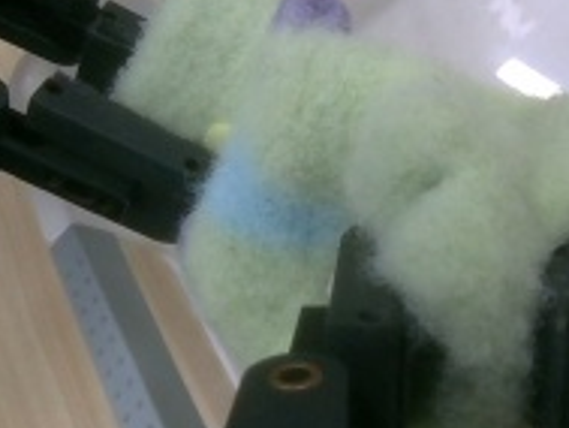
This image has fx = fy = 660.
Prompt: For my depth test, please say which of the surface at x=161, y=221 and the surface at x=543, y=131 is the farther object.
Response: The surface at x=161, y=221

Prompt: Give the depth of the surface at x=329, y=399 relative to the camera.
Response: 63 mm

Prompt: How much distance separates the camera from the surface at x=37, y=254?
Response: 312 mm

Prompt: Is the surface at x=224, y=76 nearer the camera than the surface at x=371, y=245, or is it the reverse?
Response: The surface at x=371, y=245

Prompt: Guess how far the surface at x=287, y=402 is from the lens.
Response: 63 mm

